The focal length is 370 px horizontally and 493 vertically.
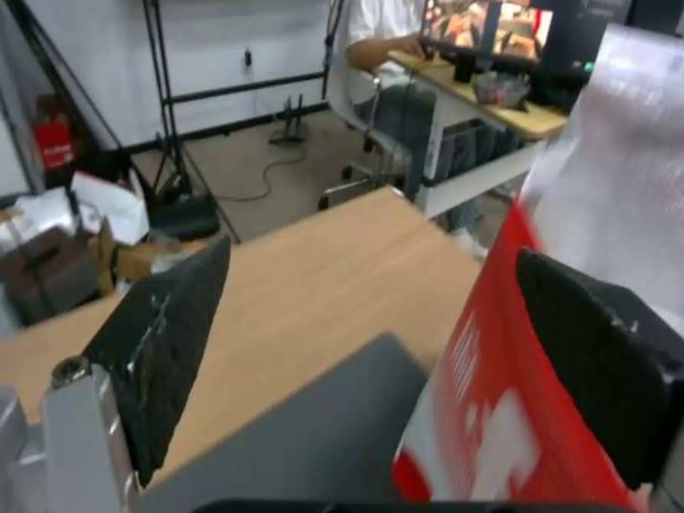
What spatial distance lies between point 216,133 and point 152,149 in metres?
0.483

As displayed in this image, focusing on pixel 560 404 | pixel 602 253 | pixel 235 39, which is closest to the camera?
pixel 560 404

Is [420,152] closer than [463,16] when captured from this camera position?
No

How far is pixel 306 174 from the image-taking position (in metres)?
2.712

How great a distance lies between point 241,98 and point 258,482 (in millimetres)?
2890

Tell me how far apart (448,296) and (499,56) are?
89.9cm

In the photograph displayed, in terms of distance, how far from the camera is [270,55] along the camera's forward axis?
300.5 centimetres

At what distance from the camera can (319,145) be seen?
10.009 feet

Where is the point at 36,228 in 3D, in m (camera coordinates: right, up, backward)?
(-0.734, 0.051, -0.882)

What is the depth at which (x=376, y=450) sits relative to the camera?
1.417 feet

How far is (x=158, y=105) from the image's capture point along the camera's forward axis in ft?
8.696

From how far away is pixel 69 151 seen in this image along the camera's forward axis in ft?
6.890

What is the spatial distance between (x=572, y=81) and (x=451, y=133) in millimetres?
458

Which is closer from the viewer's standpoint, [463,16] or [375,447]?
[375,447]

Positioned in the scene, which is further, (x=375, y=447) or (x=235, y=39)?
(x=235, y=39)

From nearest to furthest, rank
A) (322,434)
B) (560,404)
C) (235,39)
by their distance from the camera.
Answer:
(560,404), (322,434), (235,39)

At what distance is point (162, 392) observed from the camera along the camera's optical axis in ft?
0.291

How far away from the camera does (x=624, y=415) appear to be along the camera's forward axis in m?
0.083

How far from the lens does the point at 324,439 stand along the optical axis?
0.437 meters

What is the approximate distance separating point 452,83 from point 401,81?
1.265 feet

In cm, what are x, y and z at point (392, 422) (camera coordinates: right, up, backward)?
(6.2, -15.4, -45.7)

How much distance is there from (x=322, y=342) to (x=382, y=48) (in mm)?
1427

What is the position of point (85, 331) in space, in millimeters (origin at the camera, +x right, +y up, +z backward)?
(-357, -79, -509)
